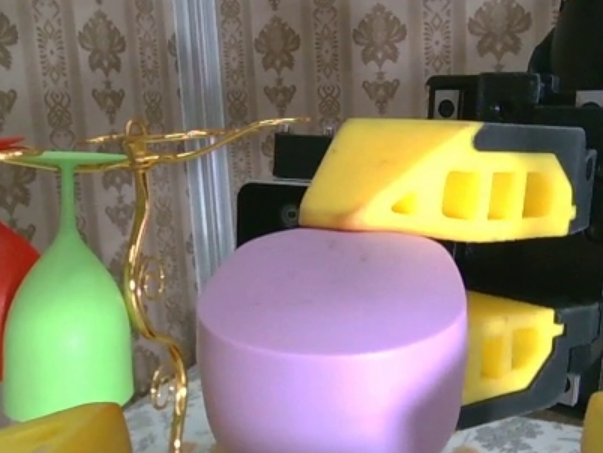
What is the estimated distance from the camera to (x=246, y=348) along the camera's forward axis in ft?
0.237

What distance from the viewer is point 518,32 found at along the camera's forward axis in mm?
614

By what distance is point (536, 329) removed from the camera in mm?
137

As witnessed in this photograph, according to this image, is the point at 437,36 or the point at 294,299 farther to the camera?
the point at 437,36

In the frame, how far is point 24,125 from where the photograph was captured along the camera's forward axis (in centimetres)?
60.6

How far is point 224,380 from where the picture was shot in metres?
0.076

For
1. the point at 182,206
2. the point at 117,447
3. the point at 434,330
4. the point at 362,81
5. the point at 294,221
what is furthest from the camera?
the point at 182,206

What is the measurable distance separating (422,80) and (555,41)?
456 mm

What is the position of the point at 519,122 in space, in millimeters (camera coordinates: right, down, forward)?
(63, -30, 163)

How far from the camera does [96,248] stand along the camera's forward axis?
2.290ft

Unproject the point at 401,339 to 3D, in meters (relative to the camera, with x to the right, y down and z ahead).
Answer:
(0.012, 0.014, 0.072)

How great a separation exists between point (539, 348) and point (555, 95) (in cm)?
7.8

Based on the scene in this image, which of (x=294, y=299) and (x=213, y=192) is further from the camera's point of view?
(x=213, y=192)

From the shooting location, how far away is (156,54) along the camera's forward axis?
0.759 meters

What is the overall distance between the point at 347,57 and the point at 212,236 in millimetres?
316

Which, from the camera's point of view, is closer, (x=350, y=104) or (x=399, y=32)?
(x=399, y=32)

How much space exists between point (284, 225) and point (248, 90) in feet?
2.015

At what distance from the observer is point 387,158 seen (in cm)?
11.6

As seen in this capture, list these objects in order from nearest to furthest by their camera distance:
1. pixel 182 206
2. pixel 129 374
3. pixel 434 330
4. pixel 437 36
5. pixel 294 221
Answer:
1. pixel 434 330
2. pixel 294 221
3. pixel 129 374
4. pixel 437 36
5. pixel 182 206

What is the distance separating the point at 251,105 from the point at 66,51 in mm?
242

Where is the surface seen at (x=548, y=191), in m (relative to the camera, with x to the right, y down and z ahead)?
(0.056, -0.008, 0.130)

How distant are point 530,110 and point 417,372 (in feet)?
0.378

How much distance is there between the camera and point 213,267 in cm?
85.7
